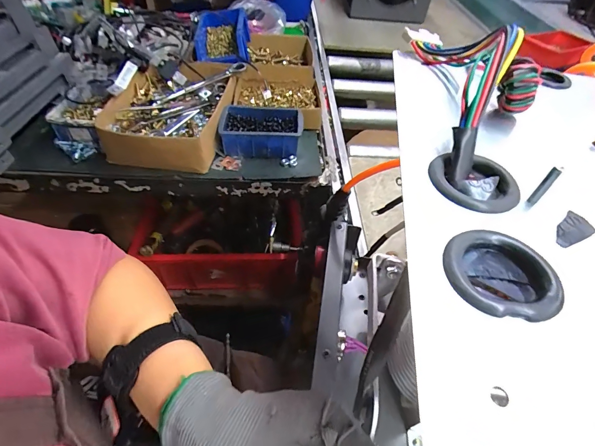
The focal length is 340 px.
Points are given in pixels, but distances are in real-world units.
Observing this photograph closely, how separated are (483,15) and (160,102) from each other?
158.6 cm

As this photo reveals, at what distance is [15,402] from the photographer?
0.170 m

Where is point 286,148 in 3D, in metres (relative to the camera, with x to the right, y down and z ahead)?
(-0.020, -0.132, 0.596)

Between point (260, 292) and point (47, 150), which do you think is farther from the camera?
point (260, 292)

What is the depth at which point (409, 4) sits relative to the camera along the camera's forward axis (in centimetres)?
109.9

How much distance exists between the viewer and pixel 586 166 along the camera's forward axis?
185mm

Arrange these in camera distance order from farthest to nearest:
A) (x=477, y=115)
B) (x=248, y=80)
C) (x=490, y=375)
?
(x=248, y=80) > (x=477, y=115) > (x=490, y=375)

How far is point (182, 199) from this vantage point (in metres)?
0.918

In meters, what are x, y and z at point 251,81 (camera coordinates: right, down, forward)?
(-0.098, -0.301, 0.712)

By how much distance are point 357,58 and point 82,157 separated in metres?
0.783

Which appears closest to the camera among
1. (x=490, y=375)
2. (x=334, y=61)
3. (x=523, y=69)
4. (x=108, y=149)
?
(x=490, y=375)

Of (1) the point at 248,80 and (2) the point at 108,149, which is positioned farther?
(1) the point at 248,80

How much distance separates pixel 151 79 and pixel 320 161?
368 millimetres

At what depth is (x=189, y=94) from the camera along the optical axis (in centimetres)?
62.9

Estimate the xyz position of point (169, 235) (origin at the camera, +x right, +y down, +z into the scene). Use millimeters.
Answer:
(-345, 35, 903)

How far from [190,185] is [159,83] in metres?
0.258

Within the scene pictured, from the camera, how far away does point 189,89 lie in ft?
2.057

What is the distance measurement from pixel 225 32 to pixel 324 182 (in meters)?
0.426

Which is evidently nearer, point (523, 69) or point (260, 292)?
point (523, 69)

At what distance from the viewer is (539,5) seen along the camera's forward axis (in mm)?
1523

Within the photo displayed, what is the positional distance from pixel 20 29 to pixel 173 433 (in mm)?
669

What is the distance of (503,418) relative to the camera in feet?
0.305

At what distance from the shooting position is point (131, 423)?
0.245 m
